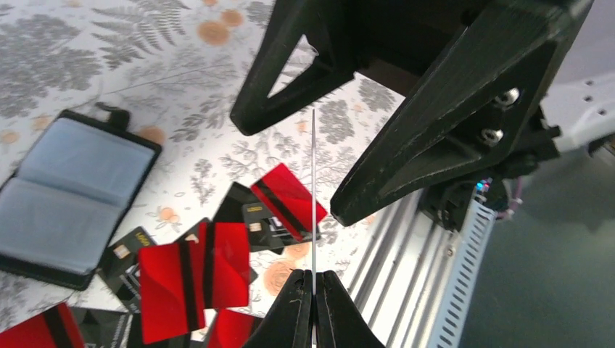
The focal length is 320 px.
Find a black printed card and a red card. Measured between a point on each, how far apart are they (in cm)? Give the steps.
Black printed card: pixel (270, 237), depth ≈ 35.1 cm
Red card: pixel (278, 188), depth ≈ 37.4 cm
Difference in the image plane ≈ 5.4 cm
Depth difference = 37.4 − 35.1 = 2.3 cm
Total distance = √(difference in the image plane² + depth difference²) = √(5.4² + 2.3²) = 5.9 cm
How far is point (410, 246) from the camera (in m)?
0.406
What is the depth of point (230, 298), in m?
0.316
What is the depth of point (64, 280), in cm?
27.3
